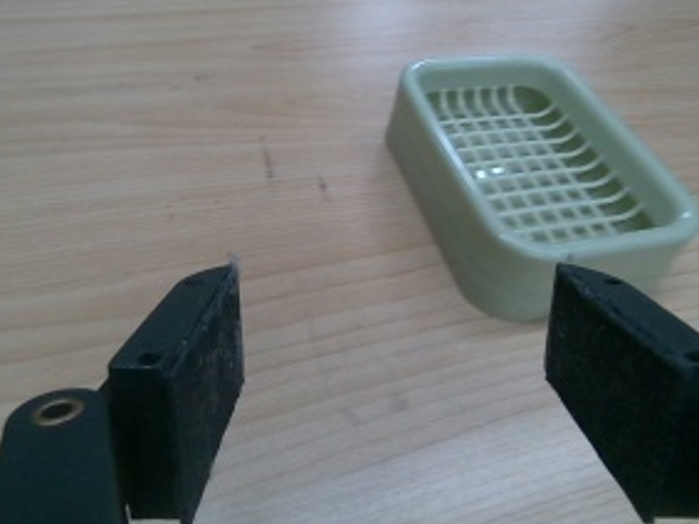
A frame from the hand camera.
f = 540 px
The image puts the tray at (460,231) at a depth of 0.201 meters.
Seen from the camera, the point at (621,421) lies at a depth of 0.081 meters.
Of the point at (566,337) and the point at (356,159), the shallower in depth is the point at (566,337).
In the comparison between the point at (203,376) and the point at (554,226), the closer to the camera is the point at (203,376).
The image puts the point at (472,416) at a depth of 0.167 meters.
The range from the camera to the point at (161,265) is 0.191 meters.
